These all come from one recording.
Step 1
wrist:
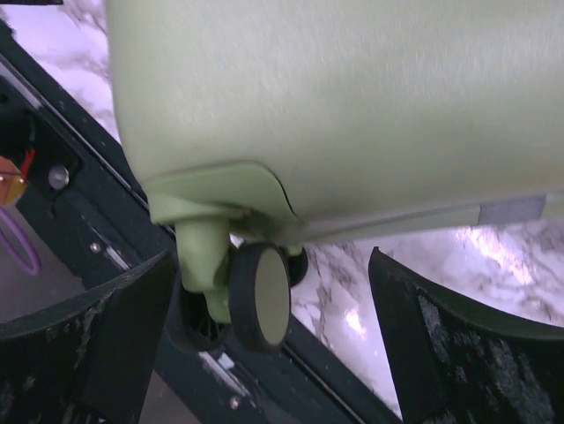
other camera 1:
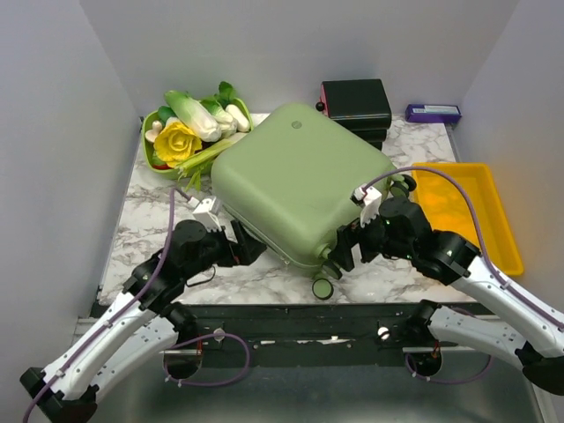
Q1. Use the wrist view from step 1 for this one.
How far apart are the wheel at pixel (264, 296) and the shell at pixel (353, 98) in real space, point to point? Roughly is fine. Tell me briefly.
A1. Around 10 cm.

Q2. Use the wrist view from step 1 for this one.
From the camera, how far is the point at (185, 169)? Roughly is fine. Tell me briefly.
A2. About 13 cm from the camera.

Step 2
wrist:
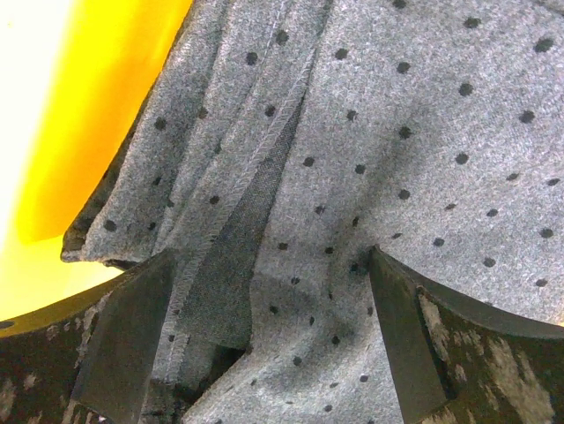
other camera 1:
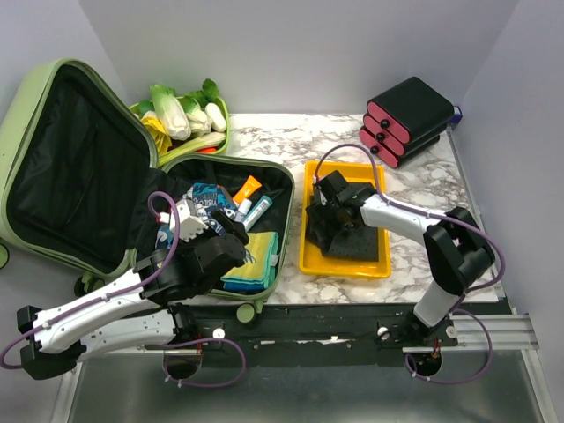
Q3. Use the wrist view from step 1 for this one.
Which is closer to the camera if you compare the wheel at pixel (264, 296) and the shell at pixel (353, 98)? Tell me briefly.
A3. The shell, it seems.

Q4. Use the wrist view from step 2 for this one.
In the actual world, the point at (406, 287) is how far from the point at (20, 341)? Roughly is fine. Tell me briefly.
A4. Somewhere around 10 cm.

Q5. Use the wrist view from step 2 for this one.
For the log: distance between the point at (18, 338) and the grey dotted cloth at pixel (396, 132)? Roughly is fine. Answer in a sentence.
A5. The distance is about 12 cm.

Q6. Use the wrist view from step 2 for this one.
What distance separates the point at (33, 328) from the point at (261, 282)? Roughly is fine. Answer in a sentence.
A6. My estimate is 9 cm.

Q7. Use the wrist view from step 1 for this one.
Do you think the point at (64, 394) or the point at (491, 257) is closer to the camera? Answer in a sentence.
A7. The point at (64, 394) is in front.

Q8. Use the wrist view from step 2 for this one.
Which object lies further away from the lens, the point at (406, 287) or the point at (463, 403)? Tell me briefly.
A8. Farther: the point at (406, 287)

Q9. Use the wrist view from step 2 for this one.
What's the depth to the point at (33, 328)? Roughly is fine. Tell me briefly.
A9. Somewhere near 7 cm.

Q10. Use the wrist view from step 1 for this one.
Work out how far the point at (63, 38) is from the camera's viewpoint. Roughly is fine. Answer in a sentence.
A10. It's about 44 cm away.

